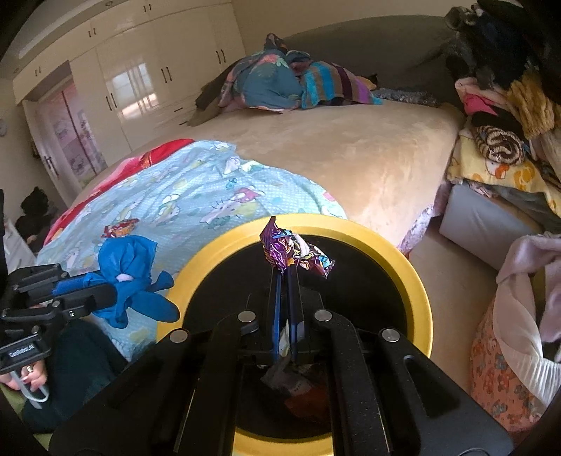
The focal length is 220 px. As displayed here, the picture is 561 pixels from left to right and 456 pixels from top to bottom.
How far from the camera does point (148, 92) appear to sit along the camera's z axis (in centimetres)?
197.0

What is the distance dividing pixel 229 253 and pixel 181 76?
295.8 centimetres

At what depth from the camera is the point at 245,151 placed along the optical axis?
2.118 ft

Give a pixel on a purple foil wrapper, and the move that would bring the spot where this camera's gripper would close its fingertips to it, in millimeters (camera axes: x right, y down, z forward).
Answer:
[295,251], offset (7, -22, -14)

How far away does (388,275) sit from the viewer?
20.6cm

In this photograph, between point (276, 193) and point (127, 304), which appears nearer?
point (127, 304)

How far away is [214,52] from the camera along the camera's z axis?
84.94 inches

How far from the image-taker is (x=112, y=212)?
18.50 inches

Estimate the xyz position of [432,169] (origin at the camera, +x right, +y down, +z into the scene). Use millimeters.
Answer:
(464, -166, 529)

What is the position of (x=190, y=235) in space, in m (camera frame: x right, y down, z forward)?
(-0.148, 0.020, 0.335)

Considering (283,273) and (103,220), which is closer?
(283,273)

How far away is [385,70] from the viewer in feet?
3.30

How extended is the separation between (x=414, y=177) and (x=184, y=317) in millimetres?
580

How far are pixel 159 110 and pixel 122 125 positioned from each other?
0.53 m

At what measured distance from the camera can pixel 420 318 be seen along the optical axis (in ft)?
0.48

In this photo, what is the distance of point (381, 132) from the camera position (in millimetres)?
549

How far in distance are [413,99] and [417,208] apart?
2.408ft

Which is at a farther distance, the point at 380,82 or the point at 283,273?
the point at 380,82
